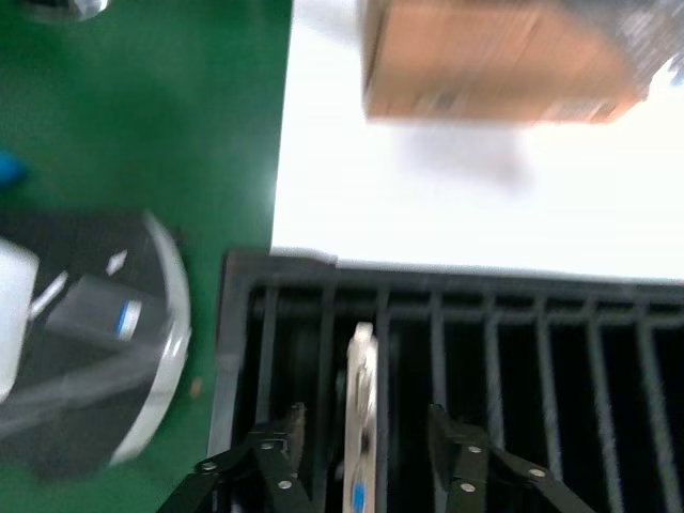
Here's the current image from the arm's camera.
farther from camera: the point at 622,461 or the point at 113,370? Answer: point at 113,370
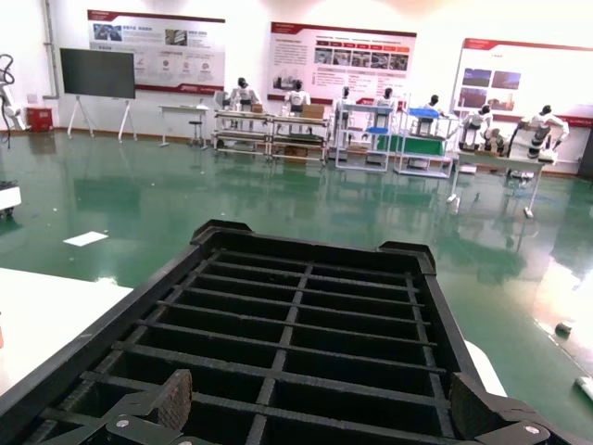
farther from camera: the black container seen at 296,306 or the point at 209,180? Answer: point at 209,180
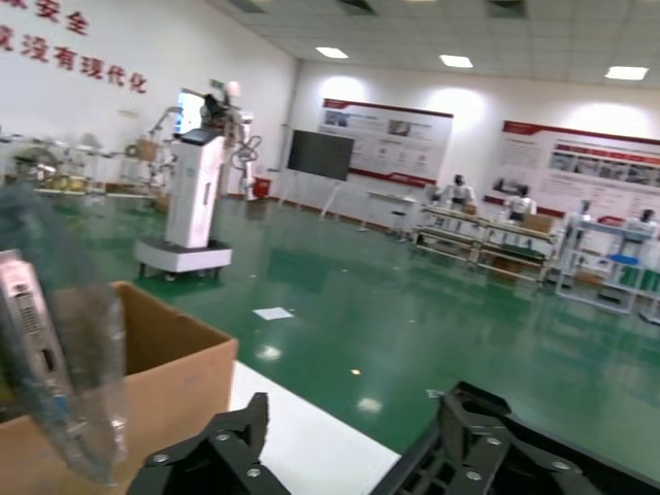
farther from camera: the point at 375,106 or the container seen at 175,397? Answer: point at 375,106
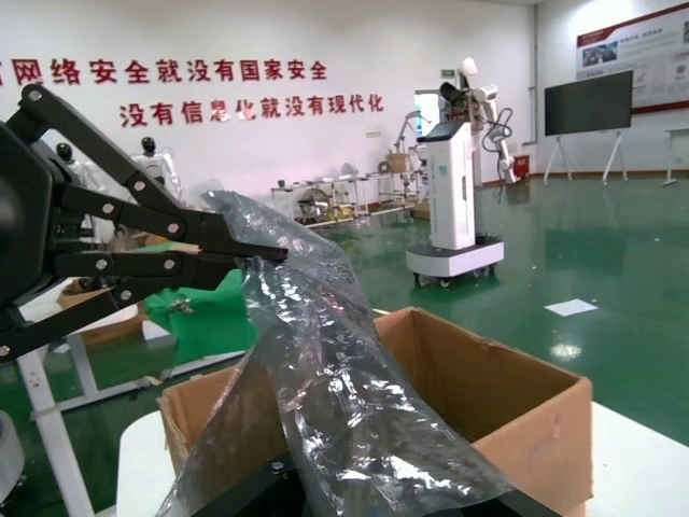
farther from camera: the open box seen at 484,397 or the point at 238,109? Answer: point at 238,109
